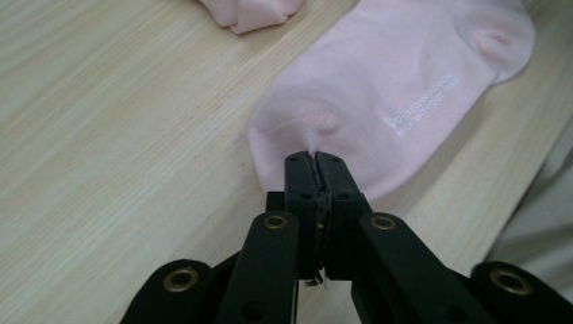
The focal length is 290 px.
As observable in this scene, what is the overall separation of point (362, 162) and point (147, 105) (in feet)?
0.387

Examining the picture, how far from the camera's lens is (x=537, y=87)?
164 millimetres

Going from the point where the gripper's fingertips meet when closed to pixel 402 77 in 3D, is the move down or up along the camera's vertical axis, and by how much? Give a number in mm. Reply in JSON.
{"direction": "up", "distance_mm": 49}

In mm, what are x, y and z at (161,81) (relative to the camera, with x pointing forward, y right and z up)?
(164, -70, 45)

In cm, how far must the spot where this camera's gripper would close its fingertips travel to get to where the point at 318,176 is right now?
2.0

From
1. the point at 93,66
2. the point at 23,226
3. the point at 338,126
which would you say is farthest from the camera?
the point at 93,66

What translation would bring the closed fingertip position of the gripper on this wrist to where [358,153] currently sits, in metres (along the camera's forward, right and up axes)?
(0.002, 0.019, 0.011)

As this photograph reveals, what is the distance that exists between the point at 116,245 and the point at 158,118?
2.61 inches

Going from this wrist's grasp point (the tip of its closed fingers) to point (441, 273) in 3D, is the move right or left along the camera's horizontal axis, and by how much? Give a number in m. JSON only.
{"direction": "right", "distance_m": 0.020}

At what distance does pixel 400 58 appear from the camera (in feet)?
0.487

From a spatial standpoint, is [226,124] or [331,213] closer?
[331,213]

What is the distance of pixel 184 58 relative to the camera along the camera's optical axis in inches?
6.67

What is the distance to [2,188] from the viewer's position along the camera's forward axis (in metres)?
0.143

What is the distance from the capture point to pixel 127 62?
0.168 meters

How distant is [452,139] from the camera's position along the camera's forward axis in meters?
0.153

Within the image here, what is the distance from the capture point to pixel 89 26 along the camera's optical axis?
0.177 metres

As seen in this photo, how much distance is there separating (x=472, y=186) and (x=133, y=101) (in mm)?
182

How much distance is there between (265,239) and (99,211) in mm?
113

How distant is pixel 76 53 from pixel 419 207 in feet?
0.683

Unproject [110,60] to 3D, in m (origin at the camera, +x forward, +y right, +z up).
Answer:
(0.169, -0.102, 0.059)

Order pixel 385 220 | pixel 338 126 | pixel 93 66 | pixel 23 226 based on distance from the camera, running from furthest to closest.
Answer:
pixel 93 66 > pixel 23 226 > pixel 338 126 > pixel 385 220

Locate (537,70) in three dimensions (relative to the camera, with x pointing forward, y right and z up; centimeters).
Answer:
(16.8, 14.5, 5.3)

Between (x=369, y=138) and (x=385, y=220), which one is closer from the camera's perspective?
(x=385, y=220)

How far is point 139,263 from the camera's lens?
13.1cm

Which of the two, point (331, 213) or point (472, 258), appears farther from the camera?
point (472, 258)

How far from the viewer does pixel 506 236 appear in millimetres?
157

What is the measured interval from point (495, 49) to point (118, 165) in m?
0.215
